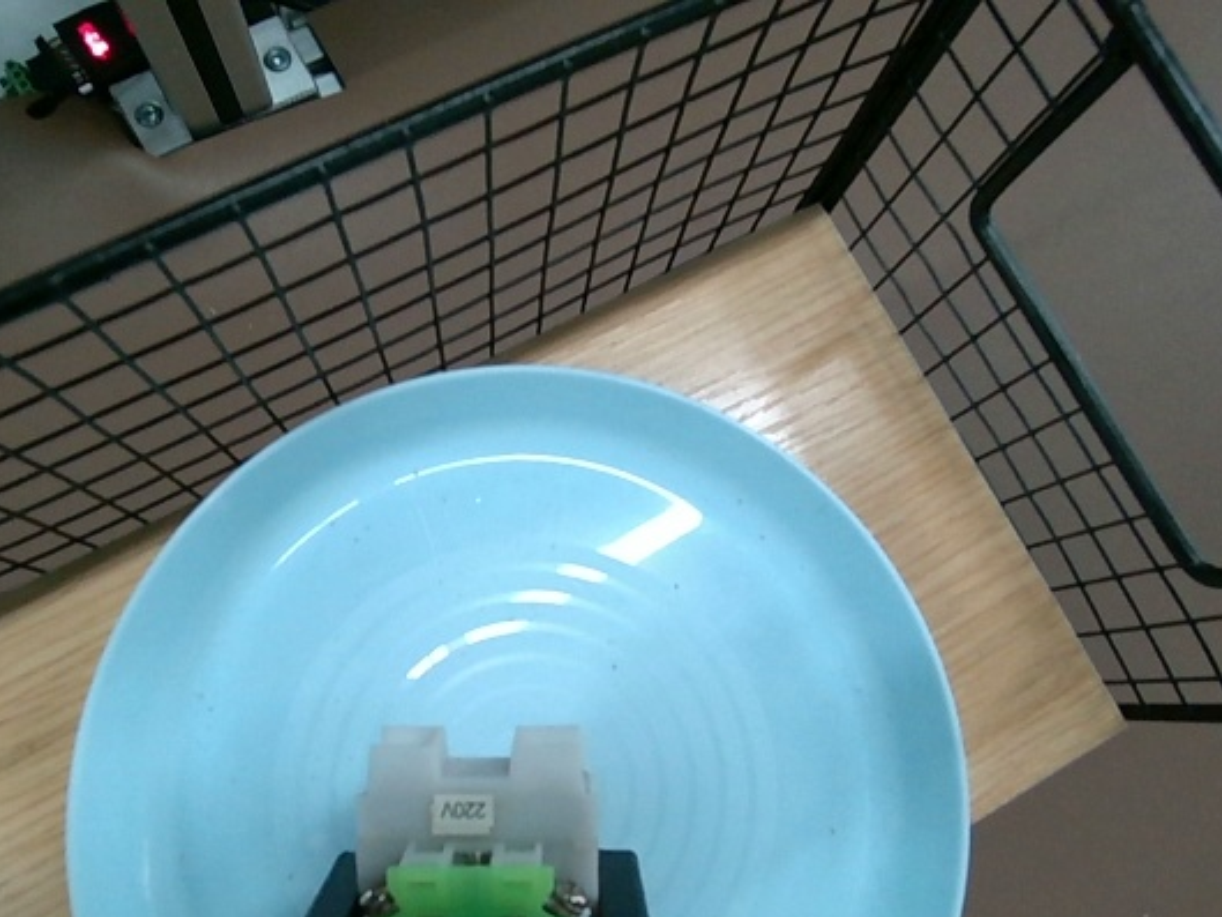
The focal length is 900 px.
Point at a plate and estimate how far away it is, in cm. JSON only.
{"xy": [721, 647], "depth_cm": 21.1}
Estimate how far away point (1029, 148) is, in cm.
17.5
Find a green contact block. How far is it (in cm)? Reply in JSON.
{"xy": [479, 890], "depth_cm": 12.6}
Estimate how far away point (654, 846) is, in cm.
20.6
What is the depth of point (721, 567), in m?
0.21
